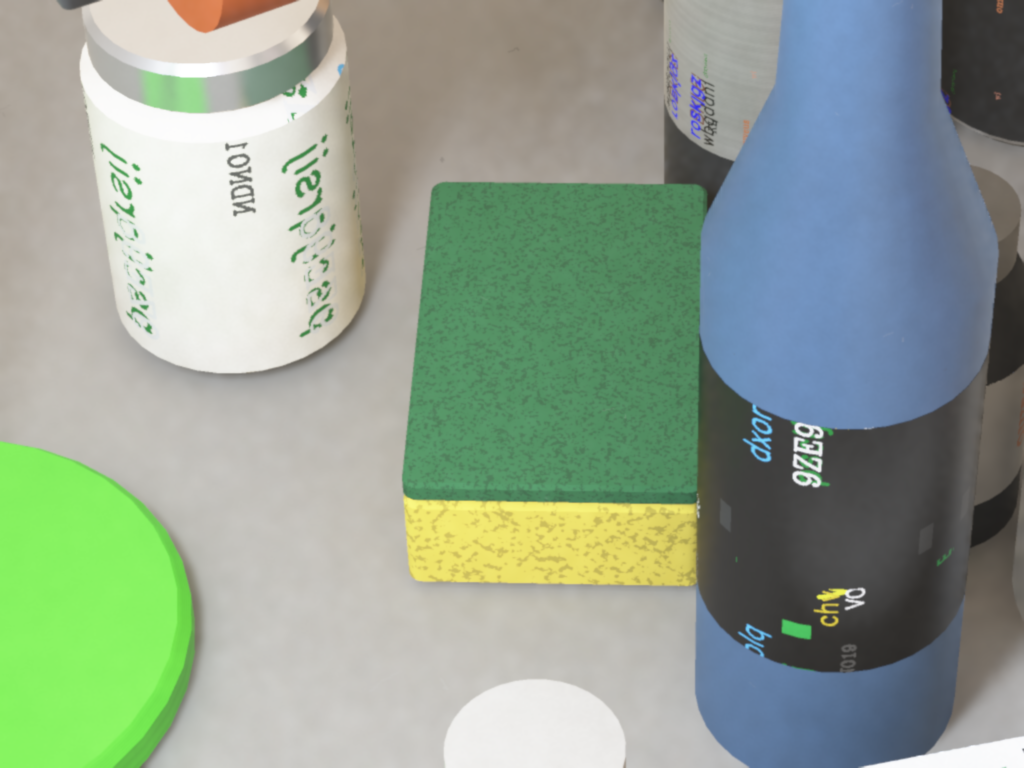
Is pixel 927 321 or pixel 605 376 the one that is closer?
pixel 927 321

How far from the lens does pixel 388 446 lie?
82.5 cm

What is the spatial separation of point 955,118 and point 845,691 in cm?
23.3

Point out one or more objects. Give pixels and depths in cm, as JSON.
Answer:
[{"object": "sponge", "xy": [556, 385], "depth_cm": 78.8}]

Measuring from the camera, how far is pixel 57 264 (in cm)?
87.7

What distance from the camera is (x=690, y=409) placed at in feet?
2.564

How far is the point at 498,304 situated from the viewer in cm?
80.9

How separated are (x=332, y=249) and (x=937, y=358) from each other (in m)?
0.215

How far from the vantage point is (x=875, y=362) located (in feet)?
2.135

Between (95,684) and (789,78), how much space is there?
231mm

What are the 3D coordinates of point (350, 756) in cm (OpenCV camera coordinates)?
(-3.7, 8.5, 75.5)

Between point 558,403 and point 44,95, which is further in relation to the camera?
point 44,95

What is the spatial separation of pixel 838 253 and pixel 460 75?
30.5 cm

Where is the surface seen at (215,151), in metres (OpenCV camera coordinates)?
(-0.070, -0.055, 0.785)

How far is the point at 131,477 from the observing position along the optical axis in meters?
0.820

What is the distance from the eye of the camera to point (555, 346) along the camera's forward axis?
798 mm

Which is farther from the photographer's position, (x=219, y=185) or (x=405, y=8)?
(x=405, y=8)

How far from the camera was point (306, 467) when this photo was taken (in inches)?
32.31
